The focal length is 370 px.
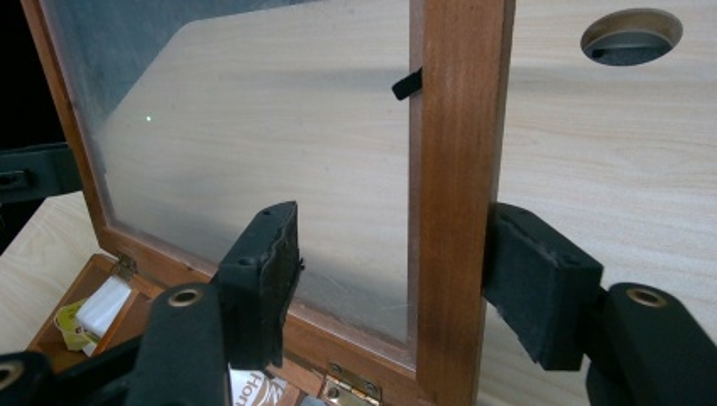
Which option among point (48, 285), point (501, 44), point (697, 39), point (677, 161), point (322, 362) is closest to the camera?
point (501, 44)

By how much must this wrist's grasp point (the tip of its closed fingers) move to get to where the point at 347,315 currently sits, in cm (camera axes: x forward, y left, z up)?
(1.0, 1.2, -3.1)

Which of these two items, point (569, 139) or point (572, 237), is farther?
point (569, 139)

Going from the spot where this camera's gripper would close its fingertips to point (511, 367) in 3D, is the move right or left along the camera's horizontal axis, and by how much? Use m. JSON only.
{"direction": "right", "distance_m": 0.060}

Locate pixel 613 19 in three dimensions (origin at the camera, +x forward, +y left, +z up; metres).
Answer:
(0.235, -0.164, 0.118)

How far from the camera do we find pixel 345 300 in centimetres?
12.1

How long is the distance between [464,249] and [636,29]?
240 mm

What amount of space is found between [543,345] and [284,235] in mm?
56

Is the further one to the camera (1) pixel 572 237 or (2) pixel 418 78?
(1) pixel 572 237

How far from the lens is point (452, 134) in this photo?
7.4cm

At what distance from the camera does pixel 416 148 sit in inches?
3.16

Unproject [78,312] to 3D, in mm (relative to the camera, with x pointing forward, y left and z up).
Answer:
(229, 176, -69)

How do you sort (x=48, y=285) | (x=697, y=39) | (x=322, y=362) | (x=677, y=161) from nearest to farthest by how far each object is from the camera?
(x=322, y=362) → (x=677, y=161) → (x=697, y=39) → (x=48, y=285)

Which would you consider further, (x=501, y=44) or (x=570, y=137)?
(x=570, y=137)

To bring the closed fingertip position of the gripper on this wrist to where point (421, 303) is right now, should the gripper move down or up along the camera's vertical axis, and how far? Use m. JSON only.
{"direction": "down", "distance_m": 0.018}

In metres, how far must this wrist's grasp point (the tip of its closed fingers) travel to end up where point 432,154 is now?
0.040

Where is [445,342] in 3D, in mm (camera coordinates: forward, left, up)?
(89, -21, -34)

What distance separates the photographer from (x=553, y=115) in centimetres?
21.8

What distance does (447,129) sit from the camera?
74mm

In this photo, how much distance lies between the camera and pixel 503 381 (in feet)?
0.535

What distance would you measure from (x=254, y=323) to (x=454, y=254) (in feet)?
0.143

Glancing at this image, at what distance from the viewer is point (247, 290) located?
6.8cm

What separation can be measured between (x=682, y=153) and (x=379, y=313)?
0.177 meters

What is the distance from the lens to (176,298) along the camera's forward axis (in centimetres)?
6.4

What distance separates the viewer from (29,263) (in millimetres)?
381
